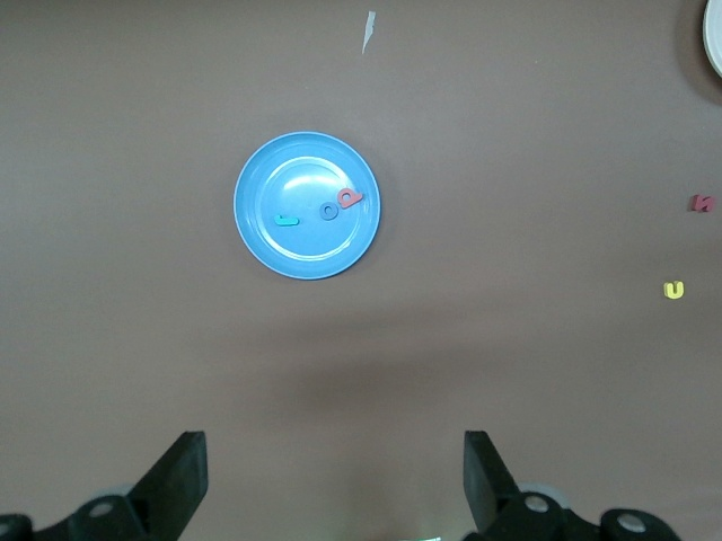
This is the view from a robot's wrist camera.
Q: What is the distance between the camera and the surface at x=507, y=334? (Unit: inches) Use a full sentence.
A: In camera coordinates, the surface at x=507, y=334 has a depth of 25 in.
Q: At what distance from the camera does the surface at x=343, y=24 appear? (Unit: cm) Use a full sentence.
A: The camera sees the surface at x=343, y=24 at a depth of 58 cm.
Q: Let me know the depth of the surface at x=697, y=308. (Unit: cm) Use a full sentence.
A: The z-distance from the camera to the surface at x=697, y=308 is 63 cm.
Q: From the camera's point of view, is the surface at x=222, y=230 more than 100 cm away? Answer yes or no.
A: no
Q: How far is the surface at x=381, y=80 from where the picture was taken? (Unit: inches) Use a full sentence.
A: Measured from the camera, the surface at x=381, y=80 is 23 in away.
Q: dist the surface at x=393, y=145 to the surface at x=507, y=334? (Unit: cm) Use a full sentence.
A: Measured point to point, the surface at x=393, y=145 and the surface at x=507, y=334 are 32 cm apart.
